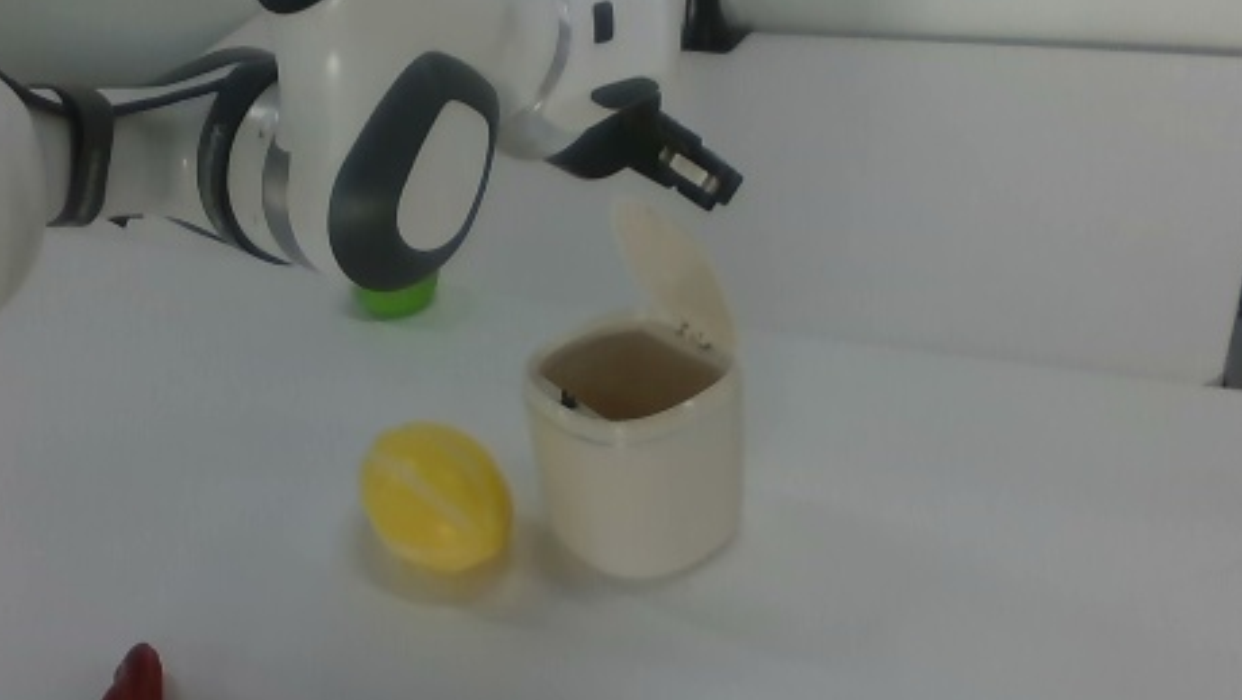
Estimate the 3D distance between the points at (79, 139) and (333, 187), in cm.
11.9
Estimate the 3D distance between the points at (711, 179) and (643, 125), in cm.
5.3
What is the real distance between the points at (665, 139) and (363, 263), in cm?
21.7
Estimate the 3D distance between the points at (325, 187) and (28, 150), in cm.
16.0
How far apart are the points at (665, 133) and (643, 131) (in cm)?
2.1
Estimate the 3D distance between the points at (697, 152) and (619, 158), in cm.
8.4
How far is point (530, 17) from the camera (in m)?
0.780
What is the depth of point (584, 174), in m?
0.882
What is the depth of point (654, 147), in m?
0.877
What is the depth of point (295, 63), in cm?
72.8
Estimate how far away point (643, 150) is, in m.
0.874
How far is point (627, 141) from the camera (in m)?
0.863
